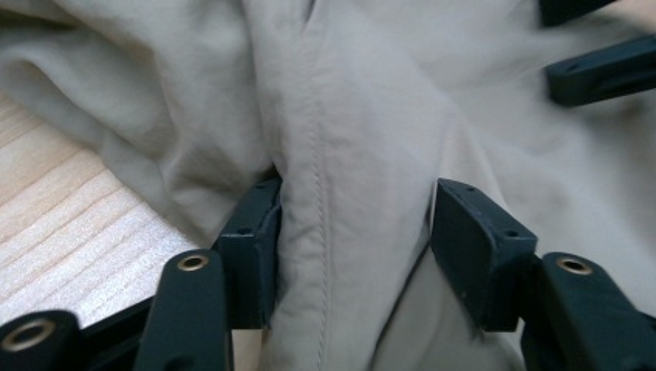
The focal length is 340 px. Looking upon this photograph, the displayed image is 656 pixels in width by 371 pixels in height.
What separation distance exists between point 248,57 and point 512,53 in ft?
0.41

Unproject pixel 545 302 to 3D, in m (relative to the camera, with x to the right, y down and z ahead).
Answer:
(0.041, 0.022, 0.063)

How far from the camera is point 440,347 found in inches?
3.42

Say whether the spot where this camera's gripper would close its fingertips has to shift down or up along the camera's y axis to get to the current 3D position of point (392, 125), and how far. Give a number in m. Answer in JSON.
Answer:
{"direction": "up", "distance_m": 0.027}

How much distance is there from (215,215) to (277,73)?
46mm

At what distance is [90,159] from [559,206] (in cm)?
15.6

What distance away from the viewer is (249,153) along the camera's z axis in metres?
0.10

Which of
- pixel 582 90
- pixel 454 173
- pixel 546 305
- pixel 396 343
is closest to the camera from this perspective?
pixel 546 305

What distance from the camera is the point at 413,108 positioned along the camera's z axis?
0.12m

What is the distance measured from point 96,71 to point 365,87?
0.316ft

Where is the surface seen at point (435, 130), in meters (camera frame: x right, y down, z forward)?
(0.037, -0.019, 0.117)

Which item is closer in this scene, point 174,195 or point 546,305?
point 546,305

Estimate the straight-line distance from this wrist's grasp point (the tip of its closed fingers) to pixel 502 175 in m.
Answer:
0.06

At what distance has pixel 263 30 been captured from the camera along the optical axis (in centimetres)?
11.0

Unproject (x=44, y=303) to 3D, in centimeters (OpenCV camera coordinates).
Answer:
(-8.7, 3.6, 10.2)

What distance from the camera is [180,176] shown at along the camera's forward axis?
0.325 ft

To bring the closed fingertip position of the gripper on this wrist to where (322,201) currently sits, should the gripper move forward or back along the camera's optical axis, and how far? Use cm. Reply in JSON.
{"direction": "back", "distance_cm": 2.2}

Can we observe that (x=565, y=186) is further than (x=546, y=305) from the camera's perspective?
Yes

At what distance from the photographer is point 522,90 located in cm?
14.6

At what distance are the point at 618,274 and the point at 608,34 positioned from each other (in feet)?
0.43

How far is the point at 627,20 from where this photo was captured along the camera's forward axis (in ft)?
0.56

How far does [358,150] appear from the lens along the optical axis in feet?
0.32

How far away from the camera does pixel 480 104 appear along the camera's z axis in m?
0.14

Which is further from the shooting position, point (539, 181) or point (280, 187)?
point (539, 181)

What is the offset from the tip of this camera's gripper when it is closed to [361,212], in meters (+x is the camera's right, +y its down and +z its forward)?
(-0.001, 0.000, -0.021)

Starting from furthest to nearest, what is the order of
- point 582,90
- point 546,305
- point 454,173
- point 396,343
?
point 582,90 > point 454,173 > point 396,343 > point 546,305

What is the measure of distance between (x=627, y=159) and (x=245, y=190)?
14.8 centimetres
